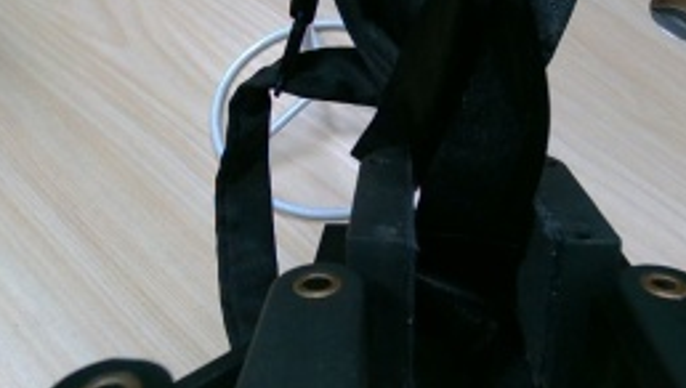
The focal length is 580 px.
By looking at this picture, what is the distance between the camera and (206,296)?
0.299 metres

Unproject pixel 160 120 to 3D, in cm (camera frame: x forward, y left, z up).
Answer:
(34.5, 10.4, 4.3)

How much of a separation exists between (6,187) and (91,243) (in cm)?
6.1

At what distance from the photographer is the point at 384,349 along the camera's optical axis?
0.078m

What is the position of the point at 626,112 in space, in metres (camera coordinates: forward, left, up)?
(0.336, -0.174, 0.050)

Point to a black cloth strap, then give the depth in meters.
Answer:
(445, 11), 0.083 meters

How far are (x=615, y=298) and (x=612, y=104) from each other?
0.307m

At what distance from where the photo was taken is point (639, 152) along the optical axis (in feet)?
1.061

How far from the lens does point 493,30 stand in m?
0.080

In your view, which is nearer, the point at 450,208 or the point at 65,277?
the point at 450,208

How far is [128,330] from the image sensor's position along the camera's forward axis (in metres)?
0.294

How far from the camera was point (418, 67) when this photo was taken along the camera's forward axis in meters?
0.090

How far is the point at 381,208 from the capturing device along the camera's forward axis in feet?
0.273

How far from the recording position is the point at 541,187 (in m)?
0.089

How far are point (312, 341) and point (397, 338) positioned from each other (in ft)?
0.059

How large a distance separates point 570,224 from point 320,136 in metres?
0.266

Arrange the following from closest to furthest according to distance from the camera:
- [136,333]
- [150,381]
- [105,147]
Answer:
[150,381] < [136,333] < [105,147]

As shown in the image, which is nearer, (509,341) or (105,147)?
(509,341)
